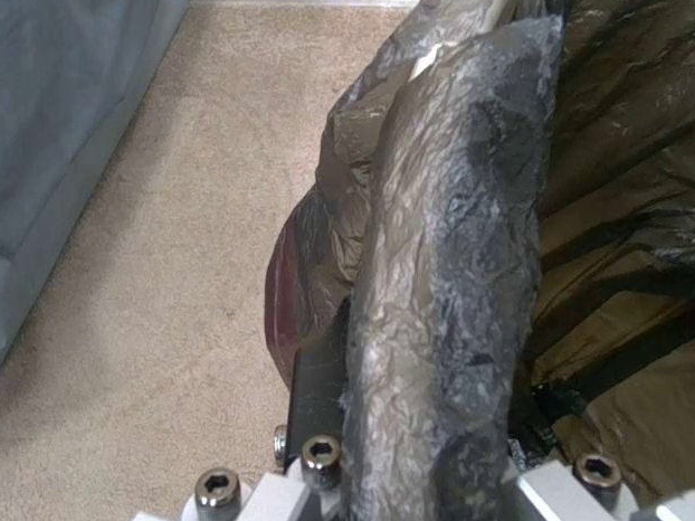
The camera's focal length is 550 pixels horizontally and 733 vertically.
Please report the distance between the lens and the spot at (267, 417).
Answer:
~23 in
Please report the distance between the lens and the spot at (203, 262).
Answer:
~28 in
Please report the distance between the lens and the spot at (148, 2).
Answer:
~32 in
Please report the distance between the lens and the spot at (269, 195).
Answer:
~30 in
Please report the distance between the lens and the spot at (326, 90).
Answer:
~35 in
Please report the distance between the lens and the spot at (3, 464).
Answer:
~22 in
